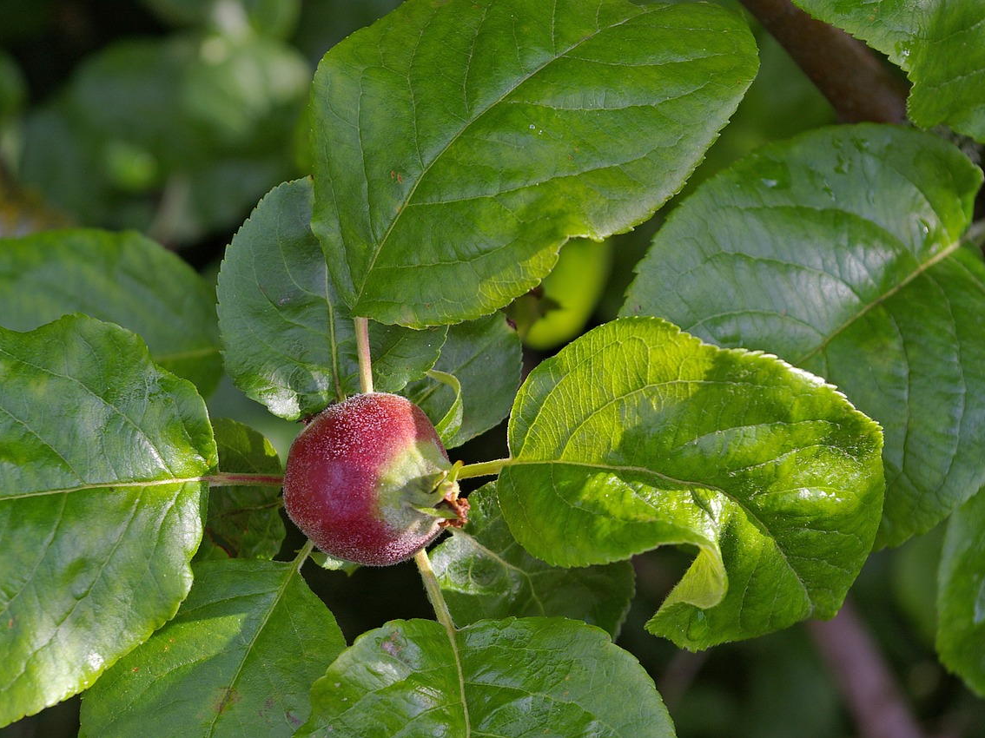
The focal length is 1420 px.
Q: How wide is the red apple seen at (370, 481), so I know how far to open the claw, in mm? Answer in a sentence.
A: The red apple seen at (370, 481) measures 30 millimetres across.
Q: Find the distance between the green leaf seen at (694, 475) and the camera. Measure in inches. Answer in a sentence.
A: The green leaf seen at (694, 475) appears at a camera distance of 9.6 inches.
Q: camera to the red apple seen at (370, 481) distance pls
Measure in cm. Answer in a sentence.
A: The distance from the camera to the red apple seen at (370, 481) is 25.2 centimetres.
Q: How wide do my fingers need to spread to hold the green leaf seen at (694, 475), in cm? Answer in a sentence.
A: The green leaf seen at (694, 475) is approximately 5.1 centimetres in width.
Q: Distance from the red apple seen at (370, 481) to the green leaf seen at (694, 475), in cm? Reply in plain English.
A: Straight-line distance, the green leaf seen at (694, 475) to the red apple seen at (370, 481): 5.7 centimetres.
